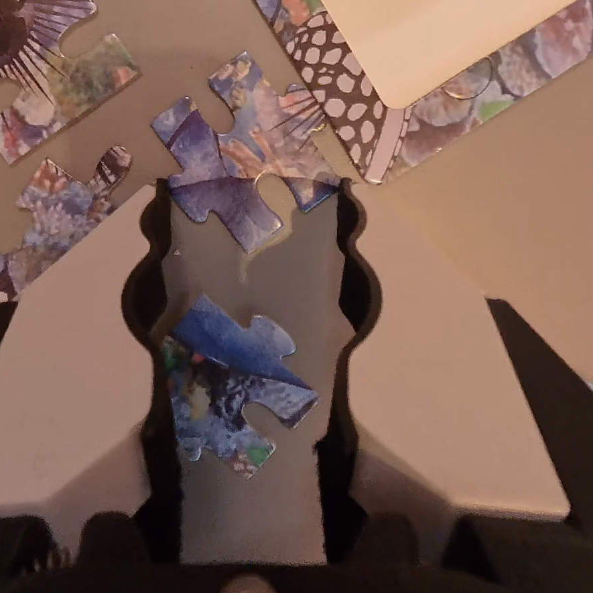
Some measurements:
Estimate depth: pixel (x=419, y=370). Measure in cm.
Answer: 8.3cm
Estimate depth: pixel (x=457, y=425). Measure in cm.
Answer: 7.6cm
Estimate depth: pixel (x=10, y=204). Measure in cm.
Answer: 14.8cm
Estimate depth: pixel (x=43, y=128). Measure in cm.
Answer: 14.5cm
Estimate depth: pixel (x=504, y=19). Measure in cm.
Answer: 14.8cm
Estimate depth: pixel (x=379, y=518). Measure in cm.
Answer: 6.5cm
